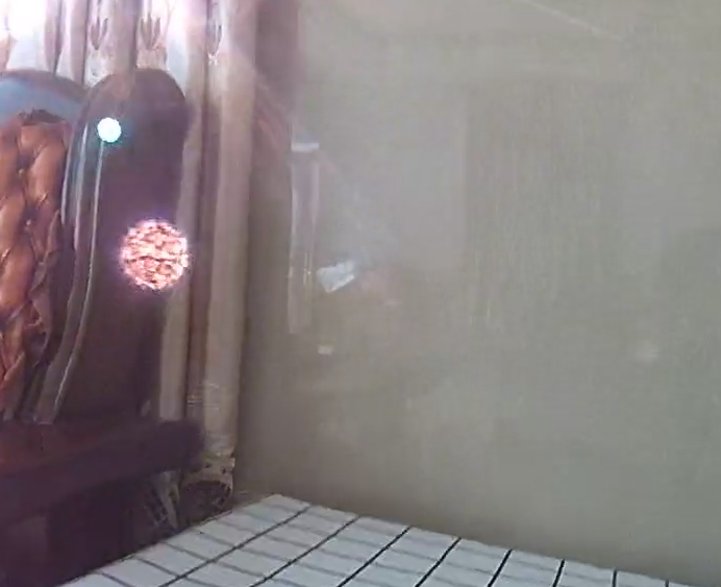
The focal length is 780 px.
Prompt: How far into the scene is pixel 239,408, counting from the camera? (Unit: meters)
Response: About 0.771 meters from the camera.

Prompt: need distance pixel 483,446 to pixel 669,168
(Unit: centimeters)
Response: They're about 30.8 centimeters apart.

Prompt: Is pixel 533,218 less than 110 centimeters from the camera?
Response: yes

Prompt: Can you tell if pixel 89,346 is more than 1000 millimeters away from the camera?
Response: no

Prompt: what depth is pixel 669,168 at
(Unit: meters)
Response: It's 0.657 meters away.

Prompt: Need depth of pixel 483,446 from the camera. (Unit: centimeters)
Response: It's roughly 70.1 centimeters from the lens.

